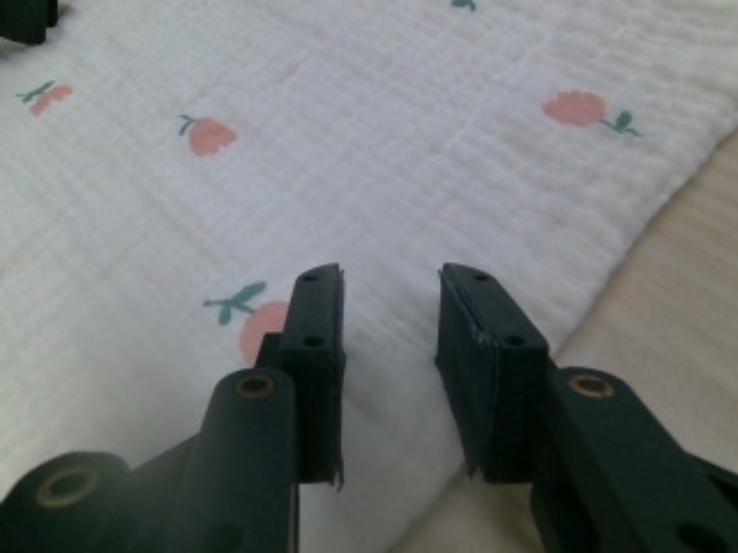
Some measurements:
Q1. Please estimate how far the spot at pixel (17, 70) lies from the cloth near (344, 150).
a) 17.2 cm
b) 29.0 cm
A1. a)

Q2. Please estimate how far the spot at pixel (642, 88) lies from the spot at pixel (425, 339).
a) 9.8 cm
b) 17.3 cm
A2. a)

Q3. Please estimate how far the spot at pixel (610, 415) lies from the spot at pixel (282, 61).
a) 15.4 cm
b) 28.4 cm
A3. a)

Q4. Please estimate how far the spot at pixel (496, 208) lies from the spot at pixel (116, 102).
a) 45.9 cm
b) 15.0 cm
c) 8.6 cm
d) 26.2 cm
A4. b)

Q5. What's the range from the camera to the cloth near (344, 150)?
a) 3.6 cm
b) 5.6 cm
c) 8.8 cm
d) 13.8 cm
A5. d)

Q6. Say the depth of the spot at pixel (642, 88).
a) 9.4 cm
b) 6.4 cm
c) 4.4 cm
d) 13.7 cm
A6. d)

